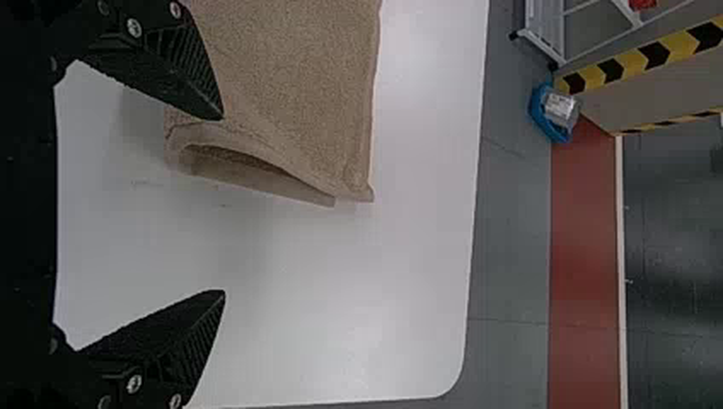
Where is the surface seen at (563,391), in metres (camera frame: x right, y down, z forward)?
(1.036, 0.994, 1.935)

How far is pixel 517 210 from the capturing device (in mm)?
1856

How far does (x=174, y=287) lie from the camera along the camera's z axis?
0.800 ft

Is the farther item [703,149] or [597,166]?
[703,149]

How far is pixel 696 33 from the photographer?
5.443 ft

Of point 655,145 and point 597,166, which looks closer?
point 597,166

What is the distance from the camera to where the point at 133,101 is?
0.242m

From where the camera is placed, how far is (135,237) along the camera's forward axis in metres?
0.234

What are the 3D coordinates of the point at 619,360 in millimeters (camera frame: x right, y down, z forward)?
(1609, 1004, 2335)

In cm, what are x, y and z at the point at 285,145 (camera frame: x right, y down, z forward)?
(-6.2, -4.4, 28.3)

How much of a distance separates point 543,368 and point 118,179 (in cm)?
210.1

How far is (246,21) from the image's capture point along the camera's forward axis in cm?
29.3

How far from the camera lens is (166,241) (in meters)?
0.244

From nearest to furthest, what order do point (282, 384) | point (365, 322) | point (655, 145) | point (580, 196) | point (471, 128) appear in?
point (282, 384) < point (365, 322) < point (471, 128) < point (580, 196) < point (655, 145)

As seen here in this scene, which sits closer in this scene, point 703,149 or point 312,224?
point 312,224

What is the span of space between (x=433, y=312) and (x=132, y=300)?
25.8cm

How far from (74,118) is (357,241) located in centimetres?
21.7

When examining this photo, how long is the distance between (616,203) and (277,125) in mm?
2905

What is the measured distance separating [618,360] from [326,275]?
108.48 inches

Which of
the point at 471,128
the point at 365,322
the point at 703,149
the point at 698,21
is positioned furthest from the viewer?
the point at 703,149

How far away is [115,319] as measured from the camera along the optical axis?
0.223 m

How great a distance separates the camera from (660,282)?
287.7cm

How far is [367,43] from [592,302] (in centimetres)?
241.6
